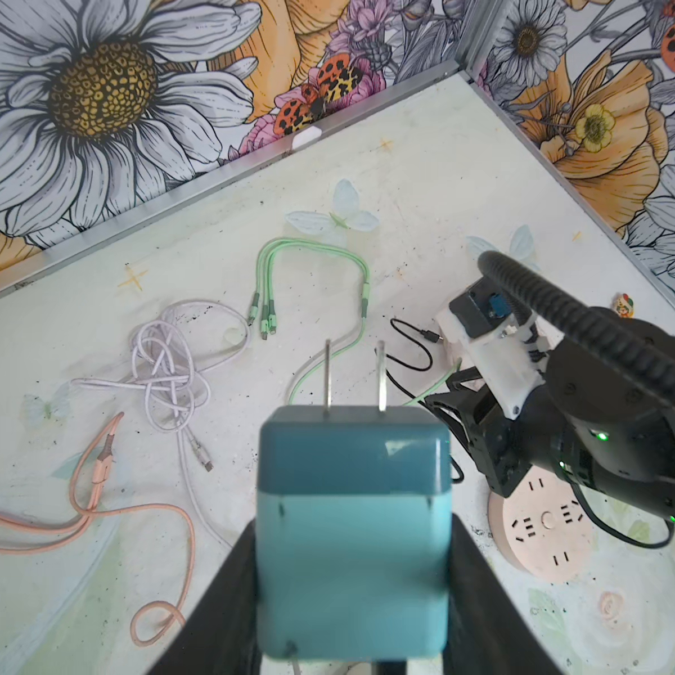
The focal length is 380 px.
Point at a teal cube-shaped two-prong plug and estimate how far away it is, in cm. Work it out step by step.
Position in the image: (352, 532)
Endpoints: (255, 532), (450, 534)
Size in the image = sqrt((450 - 255)**2 + (534 - 532)**2) = 195 px
Physical size ~ 4.0 cm
Depth = focal length * physical size / size in the image = 380 * 4.0 / 195 = 7.8 cm
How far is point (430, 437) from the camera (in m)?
0.077
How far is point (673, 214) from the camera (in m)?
0.553
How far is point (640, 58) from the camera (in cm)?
49.4
